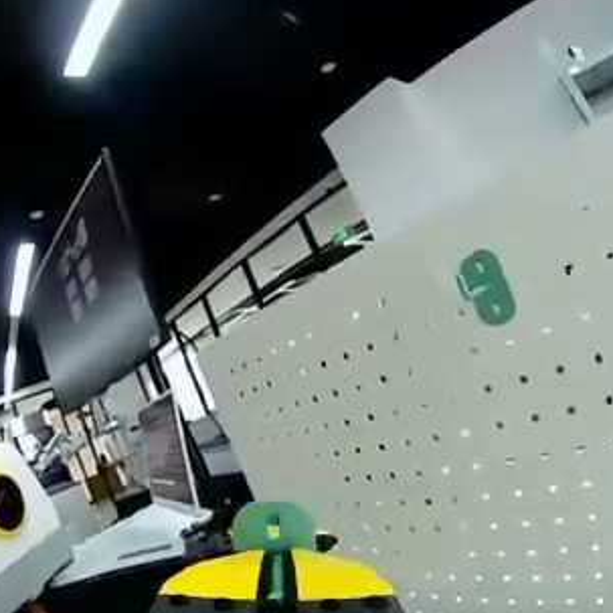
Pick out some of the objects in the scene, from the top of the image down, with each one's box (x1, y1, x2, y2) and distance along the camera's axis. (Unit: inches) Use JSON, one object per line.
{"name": "black monitor", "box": [28, 152, 164, 411], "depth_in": 30.3}
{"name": "black monitor", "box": [138, 392, 198, 506], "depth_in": 34.8}

